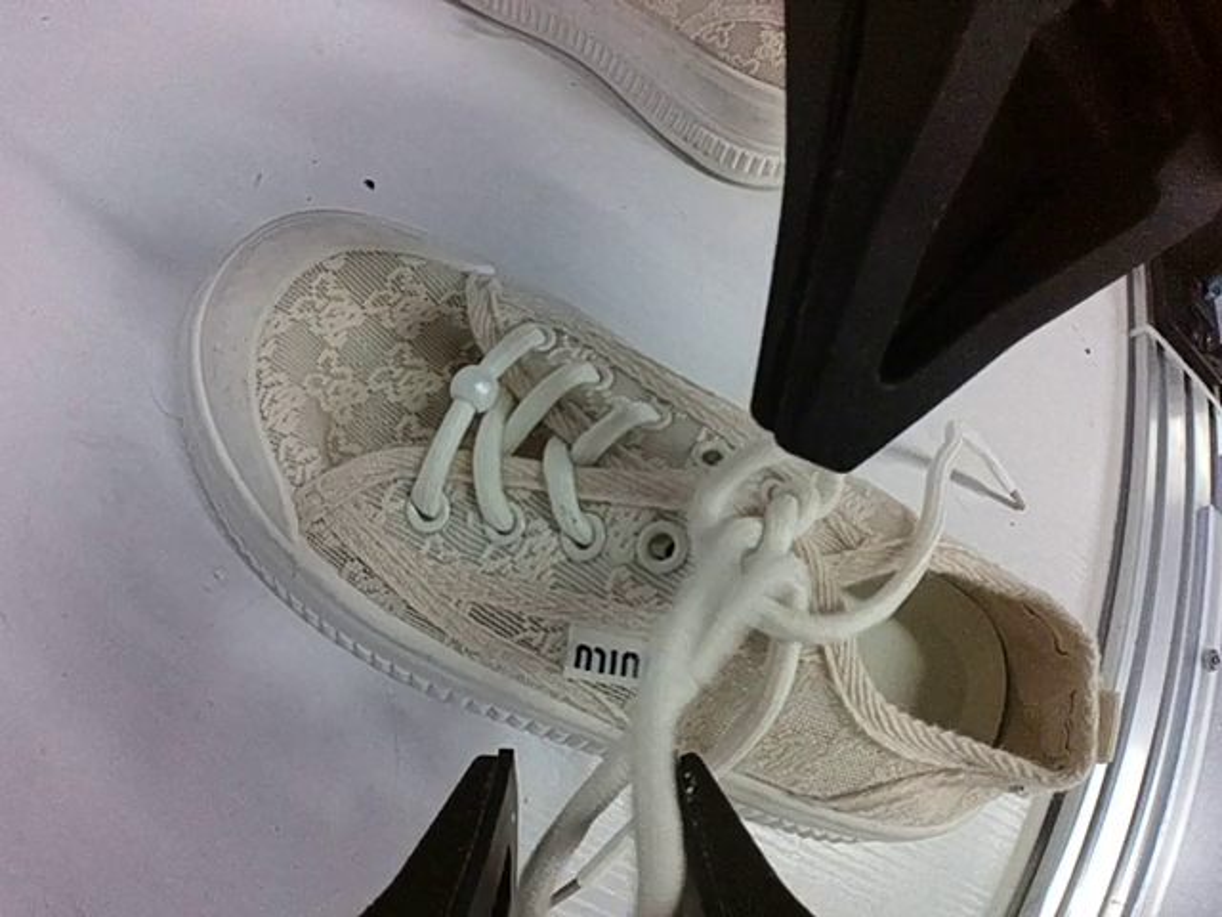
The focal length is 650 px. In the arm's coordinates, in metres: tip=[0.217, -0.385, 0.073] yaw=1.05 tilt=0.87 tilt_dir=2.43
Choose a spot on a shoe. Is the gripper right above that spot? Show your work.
Shoe: pixel (455, 472)
Spot straight below the gripper: (596, 776)
Error right in the picture ~ -0.025 m
Error up in the picture ~ 0.055 m
Picture right, in the arm's axes = (cos(yaw), sin(yaw)) = (cos(1.05), sin(1.05)) = (0.498, 0.867)
Picture up, in the arm's axes = (-sin(yaw), cos(yaw)) = (-0.867, 0.498)
Move = error right * picture right + error up * picture up = -0.025 * (0.498, 0.867) + 0.055 * (-0.867, 0.498) = (-0.060, 0.006) m
Goal = tip + move = (0.217, -0.385) + (-0.060, 0.006) = (0.157, -0.379) m
Length of the move = sqrt((-0.060)**2 + 0.006**2) = 0.060 m
Lined up (within 0.02 m)? 0.060 >= 0.02, so no
